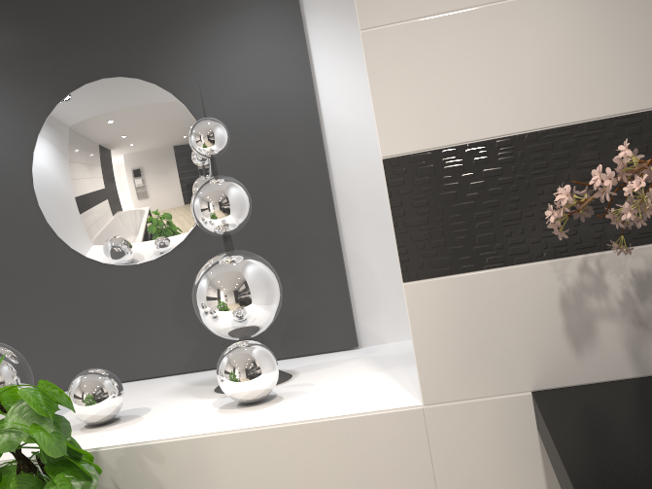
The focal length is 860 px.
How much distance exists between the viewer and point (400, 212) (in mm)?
1905

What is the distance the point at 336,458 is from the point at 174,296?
1.07 m

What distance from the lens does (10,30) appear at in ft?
9.34

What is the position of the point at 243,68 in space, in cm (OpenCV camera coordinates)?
(-26, -56, 275)

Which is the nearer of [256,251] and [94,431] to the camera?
[94,431]

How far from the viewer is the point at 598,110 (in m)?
1.84

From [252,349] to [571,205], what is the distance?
89cm

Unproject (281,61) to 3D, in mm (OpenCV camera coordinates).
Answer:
(-142, -578, 2737)

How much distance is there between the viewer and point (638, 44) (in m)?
1.82

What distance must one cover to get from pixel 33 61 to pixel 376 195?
4.01 feet

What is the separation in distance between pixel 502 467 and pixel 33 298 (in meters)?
1.73

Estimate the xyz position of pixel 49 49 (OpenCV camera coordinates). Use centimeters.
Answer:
(-92, -65, 283)

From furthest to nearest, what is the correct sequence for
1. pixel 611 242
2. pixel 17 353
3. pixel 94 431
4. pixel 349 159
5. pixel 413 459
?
pixel 349 159
pixel 17 353
pixel 94 431
pixel 413 459
pixel 611 242

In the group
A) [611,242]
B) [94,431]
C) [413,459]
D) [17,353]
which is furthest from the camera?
[17,353]

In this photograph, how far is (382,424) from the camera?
1.94m

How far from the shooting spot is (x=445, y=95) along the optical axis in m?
1.87

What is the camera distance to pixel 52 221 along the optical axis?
2.86 meters

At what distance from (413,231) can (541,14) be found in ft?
1.74

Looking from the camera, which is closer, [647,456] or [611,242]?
[647,456]

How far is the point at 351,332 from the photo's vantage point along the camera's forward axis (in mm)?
2769

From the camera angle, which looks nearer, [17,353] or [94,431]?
[94,431]

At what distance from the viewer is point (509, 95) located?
1857mm

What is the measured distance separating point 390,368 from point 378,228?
55 cm
